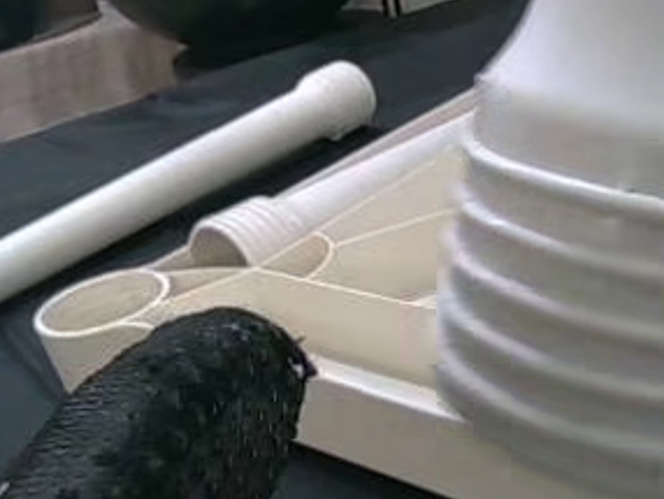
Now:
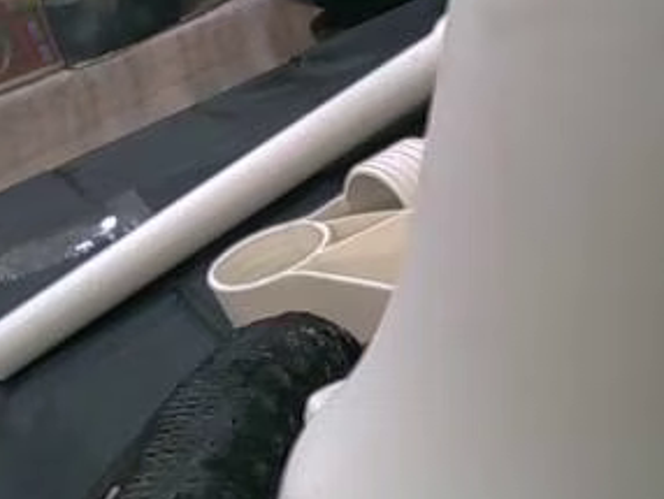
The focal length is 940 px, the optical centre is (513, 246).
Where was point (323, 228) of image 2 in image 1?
[164, 279]
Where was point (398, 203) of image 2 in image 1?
[243, 261]
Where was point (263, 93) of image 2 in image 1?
[114, 129]
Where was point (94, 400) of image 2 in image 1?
out of view
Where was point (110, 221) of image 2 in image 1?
out of view
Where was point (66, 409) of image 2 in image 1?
out of view
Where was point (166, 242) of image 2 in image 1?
out of view
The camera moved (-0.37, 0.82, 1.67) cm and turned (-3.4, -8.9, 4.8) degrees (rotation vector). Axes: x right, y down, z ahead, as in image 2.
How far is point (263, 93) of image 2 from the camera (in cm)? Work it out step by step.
Match in image 1: (114, 129)
Lens distortion: small
Corrected for the turn = (114, 129) rotated by (3.4, 8.9, -4.8) degrees = (264, 106)
Shift in y = 106 − 93 = 13 px
Pixels from centre = 106 − 246 = -140 px
Depth = (focal length × move down − pixels from centre × move ahead) ÷ shift = (940 × 0.82 − (-140) × 1.67) ÷ 13 = (770.8 − (-233.8)) ÷ 13 = 1004.6 ÷ 13 = 77.3 cm
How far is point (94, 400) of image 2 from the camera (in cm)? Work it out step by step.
Match in image 1: out of view, so can't triangulate
Estimated depth ≈ 42.1 cm
